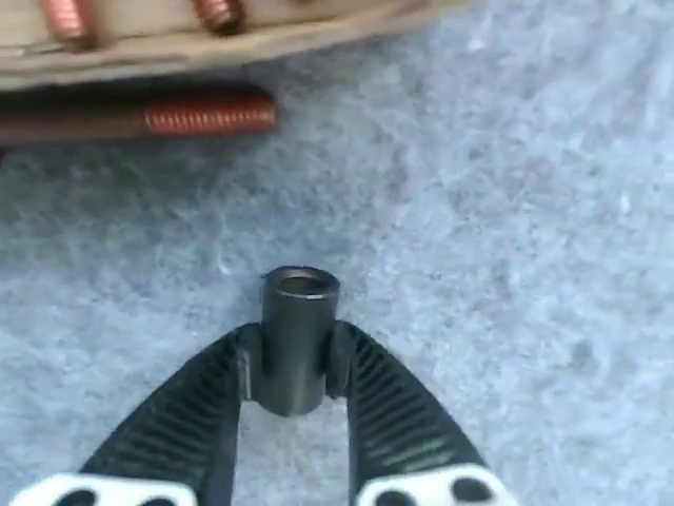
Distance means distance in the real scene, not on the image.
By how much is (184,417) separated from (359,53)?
8.4 cm

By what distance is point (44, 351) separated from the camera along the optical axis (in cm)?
13.6

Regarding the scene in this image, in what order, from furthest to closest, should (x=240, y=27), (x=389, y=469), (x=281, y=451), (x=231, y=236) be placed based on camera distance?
(x=281, y=451) > (x=231, y=236) > (x=240, y=27) > (x=389, y=469)

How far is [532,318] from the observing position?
0.409 ft

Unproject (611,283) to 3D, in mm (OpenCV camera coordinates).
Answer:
(66, 8, 118)

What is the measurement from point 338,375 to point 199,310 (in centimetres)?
4.4

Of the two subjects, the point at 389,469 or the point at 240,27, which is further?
the point at 240,27

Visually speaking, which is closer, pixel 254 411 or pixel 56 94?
pixel 56 94

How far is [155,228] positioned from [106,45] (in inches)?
1.70

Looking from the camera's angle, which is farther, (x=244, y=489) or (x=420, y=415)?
(x=244, y=489)

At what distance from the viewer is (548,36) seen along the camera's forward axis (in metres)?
0.101

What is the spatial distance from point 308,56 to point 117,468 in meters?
0.089

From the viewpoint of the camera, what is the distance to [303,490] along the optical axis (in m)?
0.148

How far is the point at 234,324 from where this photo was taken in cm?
13.0

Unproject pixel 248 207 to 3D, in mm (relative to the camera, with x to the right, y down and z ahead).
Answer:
(-24, -11, 119)

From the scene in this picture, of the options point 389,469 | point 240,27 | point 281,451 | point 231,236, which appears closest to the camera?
point 389,469

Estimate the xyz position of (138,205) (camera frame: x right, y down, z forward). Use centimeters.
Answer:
(-5.2, -1.2, 12.0)

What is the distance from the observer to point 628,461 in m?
0.138

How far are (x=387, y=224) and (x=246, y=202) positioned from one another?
35 millimetres

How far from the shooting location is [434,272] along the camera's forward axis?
12.2 cm

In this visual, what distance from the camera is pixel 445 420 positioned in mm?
91

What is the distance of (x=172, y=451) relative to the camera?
83 millimetres

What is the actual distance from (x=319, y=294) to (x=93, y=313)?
0.068 m
